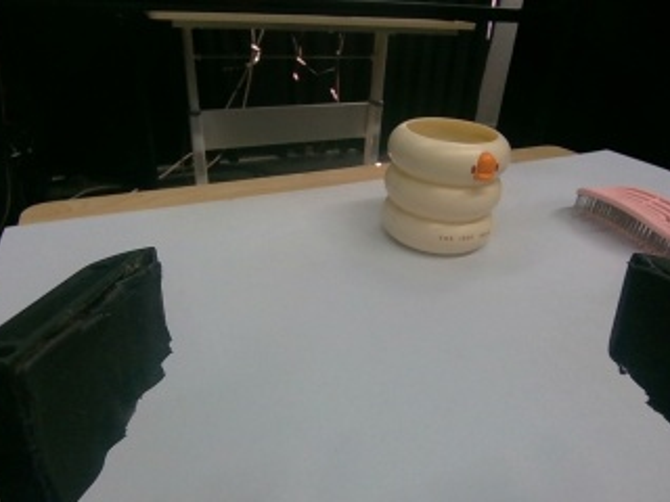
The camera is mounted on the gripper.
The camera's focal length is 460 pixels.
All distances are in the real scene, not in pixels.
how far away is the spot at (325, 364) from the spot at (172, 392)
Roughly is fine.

about 9 cm

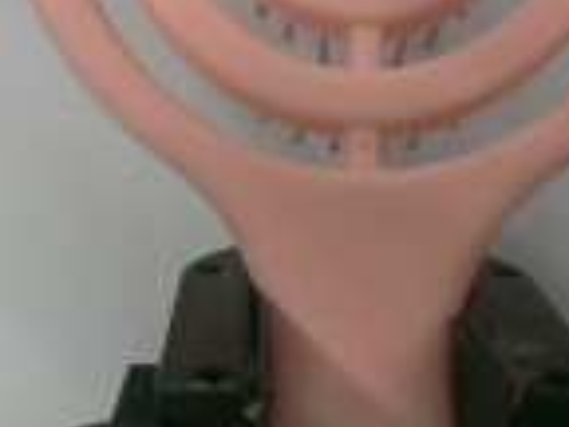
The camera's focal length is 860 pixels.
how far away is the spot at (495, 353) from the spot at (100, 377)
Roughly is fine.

about 9 cm

